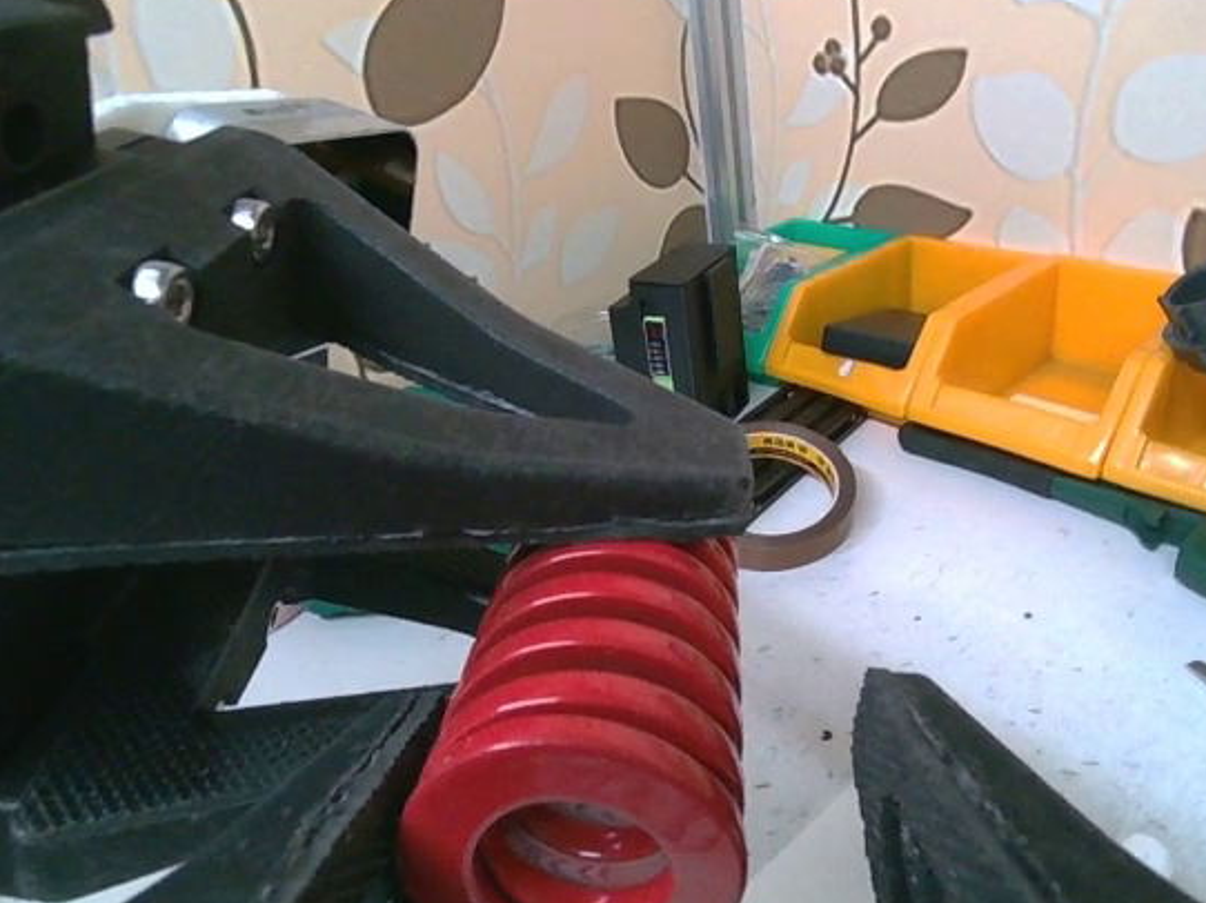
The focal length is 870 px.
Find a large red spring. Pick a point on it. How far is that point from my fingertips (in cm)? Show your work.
Where the fingertips would meet: at (638, 723), depth ≈ 9.6 cm
Large red spring: at (570, 828), depth ≈ 7.7 cm
Forward = object depth - fingertip depth = 7.7 - 9.6 = -1.9 cm
Right of the fingertips ≈ -0.6 cm
Down from the fingertips ≈ 0.3 cm
Straight-line distance = √(forward² + right² + down²) = √((-1.9)² + (-0.6)² + 0.3²) = 2.0 cm
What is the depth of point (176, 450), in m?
0.070
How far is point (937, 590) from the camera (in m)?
0.436
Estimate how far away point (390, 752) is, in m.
0.075
